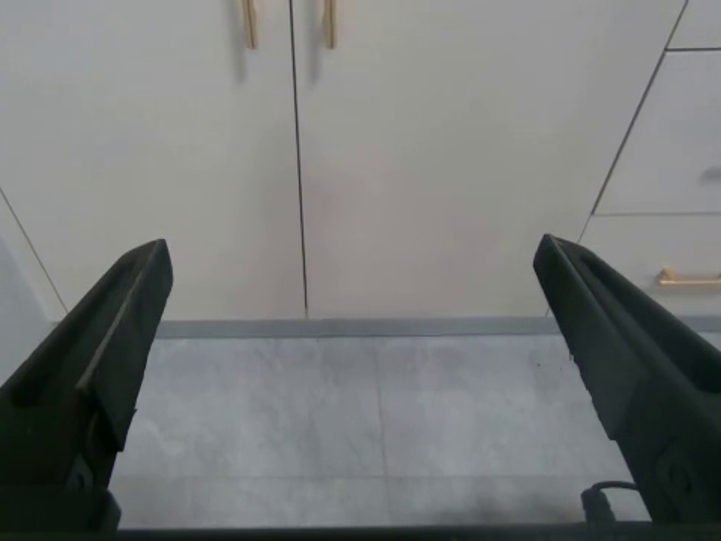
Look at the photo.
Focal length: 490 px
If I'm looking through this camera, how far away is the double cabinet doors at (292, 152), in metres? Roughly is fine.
Depth: 0.63 metres.
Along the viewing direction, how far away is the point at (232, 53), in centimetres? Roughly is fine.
About 54 centimetres from the camera.
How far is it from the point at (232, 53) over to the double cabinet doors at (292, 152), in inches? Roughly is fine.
That's roughly 6 inches.
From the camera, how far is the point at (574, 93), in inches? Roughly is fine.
I'd say 24 inches.
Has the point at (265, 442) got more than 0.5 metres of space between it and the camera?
Yes
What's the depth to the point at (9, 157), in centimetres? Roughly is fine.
I'd say 59 centimetres.
